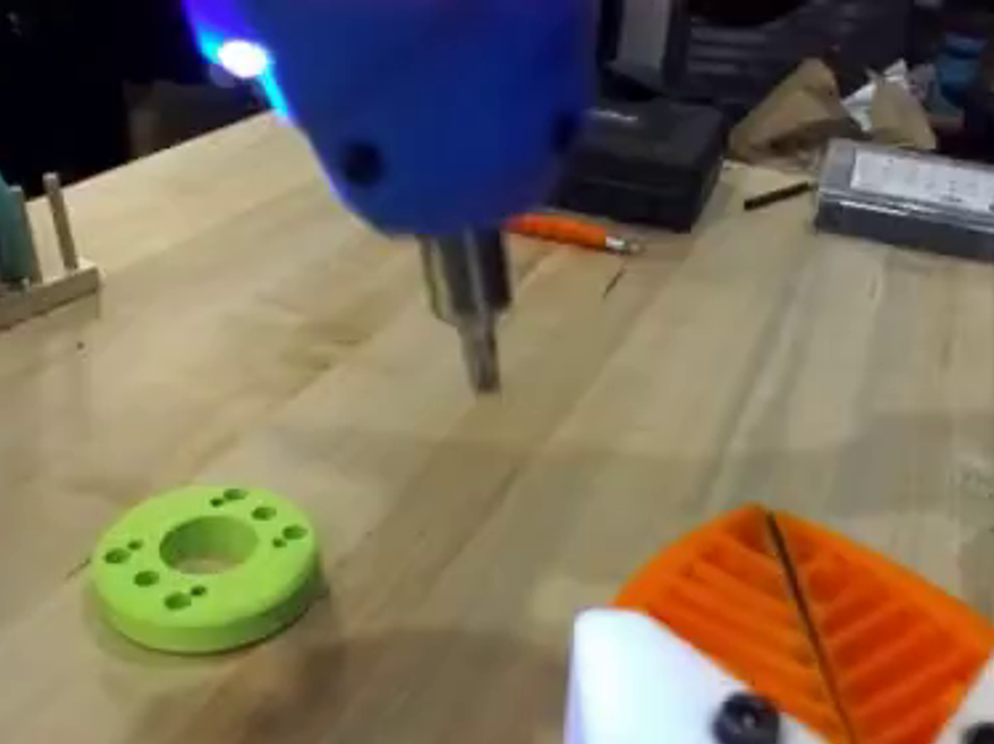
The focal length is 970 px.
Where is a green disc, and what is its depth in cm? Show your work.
Pixel: (208, 556)
Opposite edges: (94, 569), (317, 569)
Size in pixels = 317 - 94 = 223 px
Physical size ≈ 8.5 cm
Distance = focal length × physical size / size in pixels = 970 × 8.5 / 223 = 37.0 cm
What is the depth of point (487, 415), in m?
0.530
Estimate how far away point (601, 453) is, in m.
0.511
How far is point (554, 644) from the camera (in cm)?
39.3
